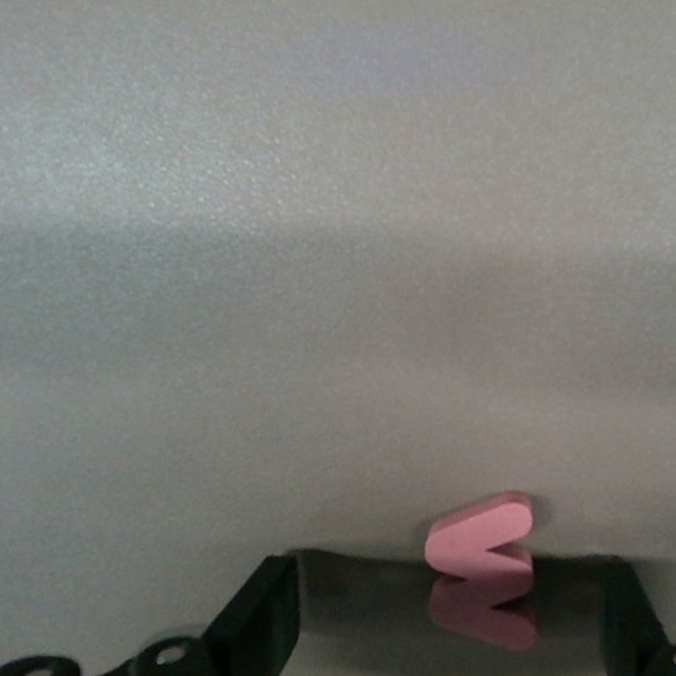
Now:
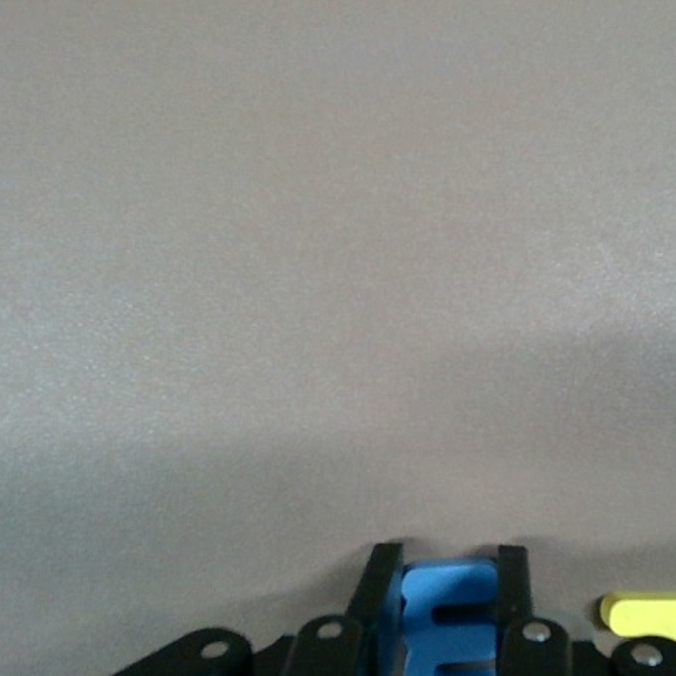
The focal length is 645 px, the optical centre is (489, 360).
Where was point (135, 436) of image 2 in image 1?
[631, 290]
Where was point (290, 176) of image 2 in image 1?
out of view
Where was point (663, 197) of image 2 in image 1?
out of view
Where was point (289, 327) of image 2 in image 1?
out of view
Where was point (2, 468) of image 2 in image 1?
[489, 292]
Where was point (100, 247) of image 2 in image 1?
[645, 63]
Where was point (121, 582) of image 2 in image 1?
[580, 439]
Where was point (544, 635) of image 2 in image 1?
on the gripper
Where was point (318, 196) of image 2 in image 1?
out of view
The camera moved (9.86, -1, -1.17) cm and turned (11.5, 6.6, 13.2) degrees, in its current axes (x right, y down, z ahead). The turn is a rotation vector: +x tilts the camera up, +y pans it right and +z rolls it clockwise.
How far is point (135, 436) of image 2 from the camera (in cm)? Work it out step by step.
Match in image 1: (631, 290)
Lens distortion: small
Without the rotation = (631, 290) rotated by (-11.5, -6.6, -13.2) degrees = (550, 398)
Parallax in x = 550 - 135 = 415 px
Pixels from centre = 550 - 489 = 61 px
Depth = (focal length * move right - pixels from centre * move ahead) / parallax = (645 * 9.86 - 61 * (-1.17)) / 415 = (6359.7 - (-71.37)) / 415 = 6431.07 / 415 = 15.5 cm
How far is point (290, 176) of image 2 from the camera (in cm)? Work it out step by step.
Match in image 1: out of view, so can't triangulate
Depth ~ 16.0 cm
